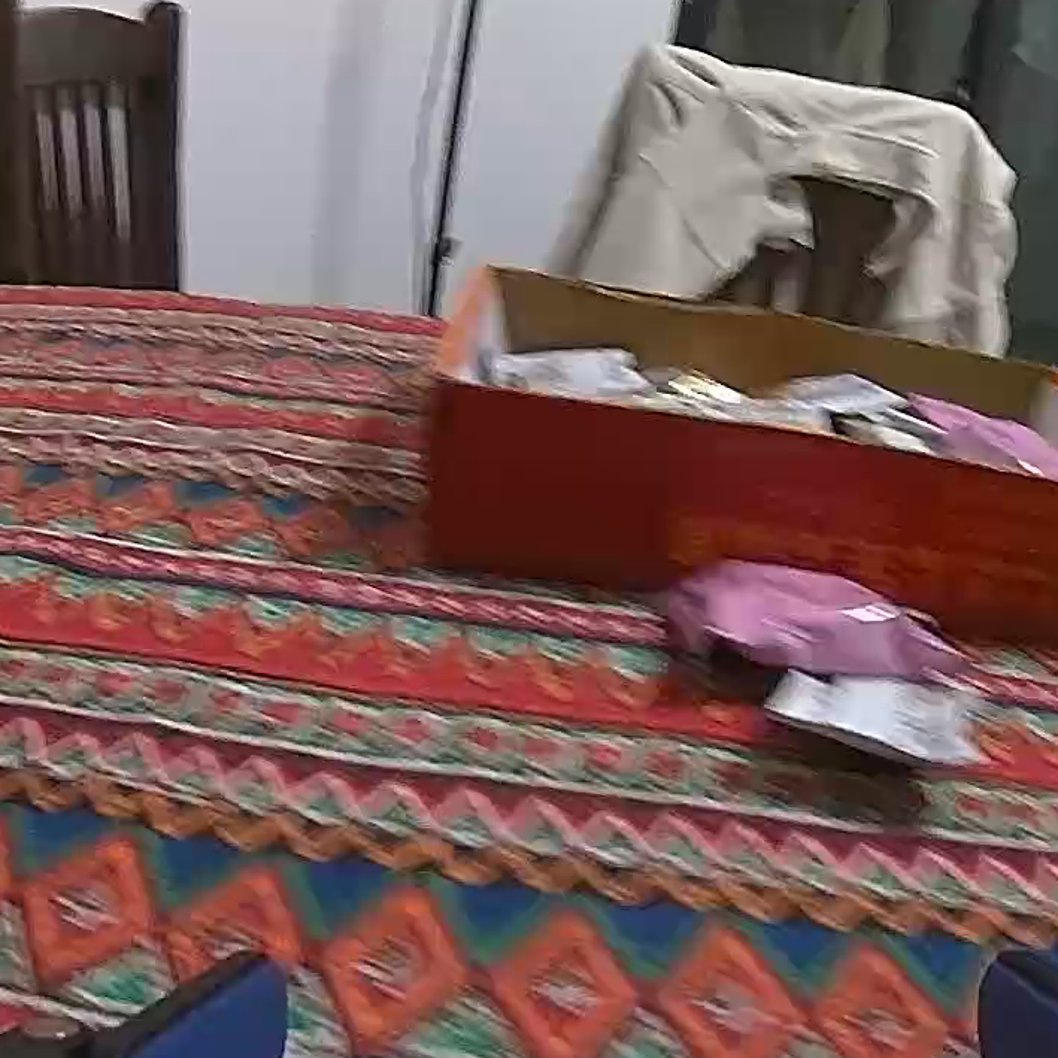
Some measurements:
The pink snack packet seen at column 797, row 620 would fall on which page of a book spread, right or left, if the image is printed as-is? right
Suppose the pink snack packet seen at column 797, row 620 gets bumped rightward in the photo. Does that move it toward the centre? no
